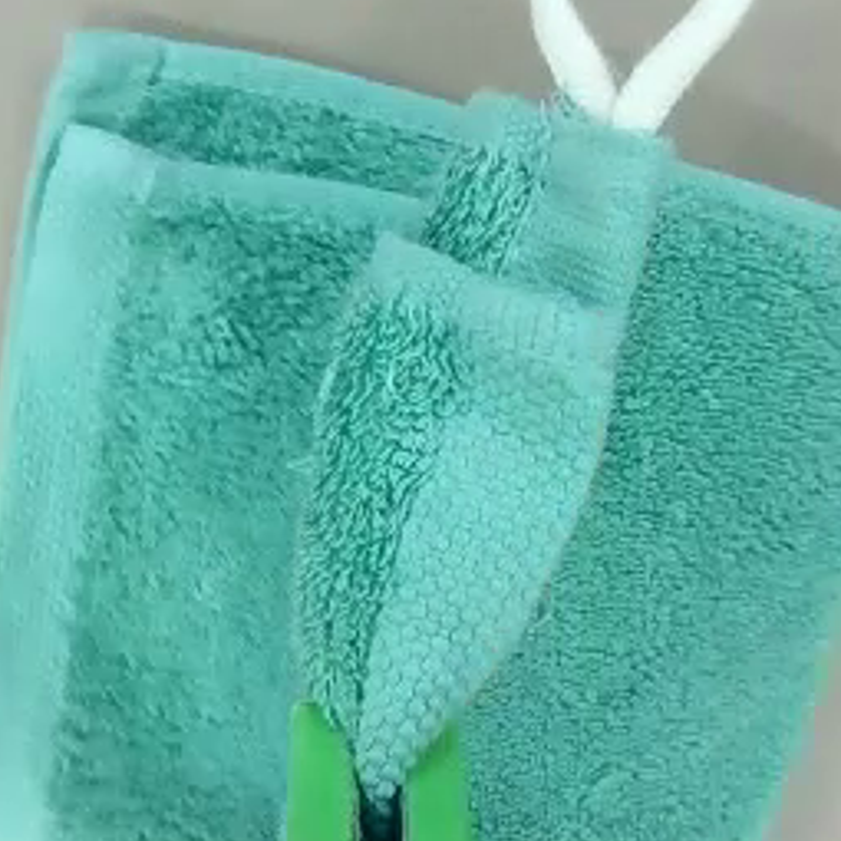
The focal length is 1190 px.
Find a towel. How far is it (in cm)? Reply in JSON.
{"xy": [427, 413], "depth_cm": 12.4}
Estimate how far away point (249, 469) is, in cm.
22.0
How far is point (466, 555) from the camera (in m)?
0.124
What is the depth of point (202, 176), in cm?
20.3
